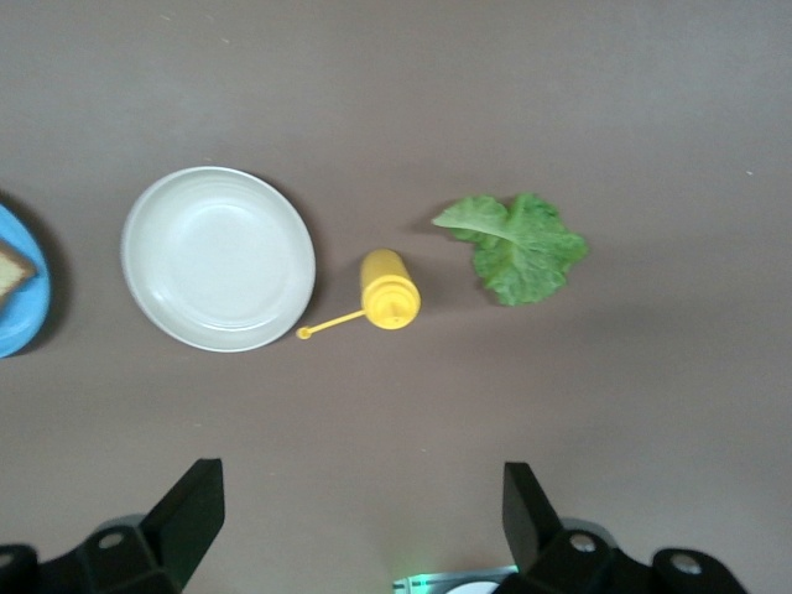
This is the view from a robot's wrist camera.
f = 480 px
For the lettuce to come in line with the fixed gripper, does it have to move right? Reply YES or NO.
NO
Given the fingertips' 40 cm straight-line range, does the yellow plastic squeeze bottle lie out of range? Reply YES or NO.
NO
Would the fingertips go beyond being level with the lettuce if the gripper moved 50 cm the way it points? Reply YES or NO.
YES
